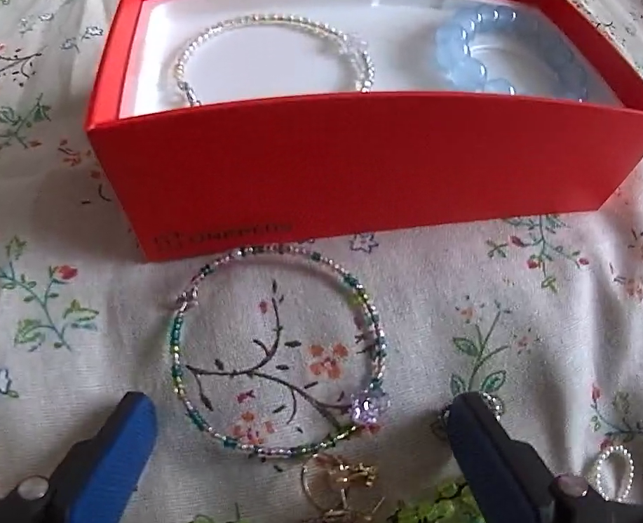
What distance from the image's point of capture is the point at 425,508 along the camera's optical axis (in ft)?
0.320

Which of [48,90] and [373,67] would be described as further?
[48,90]

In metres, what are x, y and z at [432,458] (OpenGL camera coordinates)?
(0.031, -0.054, -0.108)

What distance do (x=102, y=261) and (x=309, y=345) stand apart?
0.229ft

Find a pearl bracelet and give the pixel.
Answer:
(273, 55)

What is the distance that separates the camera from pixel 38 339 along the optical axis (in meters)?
0.106

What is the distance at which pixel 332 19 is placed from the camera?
137 mm

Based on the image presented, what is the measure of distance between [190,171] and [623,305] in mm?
151

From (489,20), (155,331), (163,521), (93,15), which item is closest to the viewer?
(163,521)

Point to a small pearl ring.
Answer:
[609,473]

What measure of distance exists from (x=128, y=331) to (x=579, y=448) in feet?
0.471

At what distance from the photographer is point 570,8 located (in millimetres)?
140

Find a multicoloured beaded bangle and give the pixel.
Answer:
(280,364)

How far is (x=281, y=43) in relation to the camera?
0.129 metres

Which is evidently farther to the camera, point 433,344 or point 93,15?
point 93,15

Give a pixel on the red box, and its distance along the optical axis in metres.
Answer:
[360, 175], 0.110 metres

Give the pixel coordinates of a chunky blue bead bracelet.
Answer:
(511, 55)

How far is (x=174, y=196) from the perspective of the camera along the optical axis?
103mm

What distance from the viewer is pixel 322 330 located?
12.0 cm

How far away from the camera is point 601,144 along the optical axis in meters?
0.114

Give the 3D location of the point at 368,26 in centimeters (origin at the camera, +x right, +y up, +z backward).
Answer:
(1.8, 8.4, -13.8)

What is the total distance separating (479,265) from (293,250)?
0.060 metres
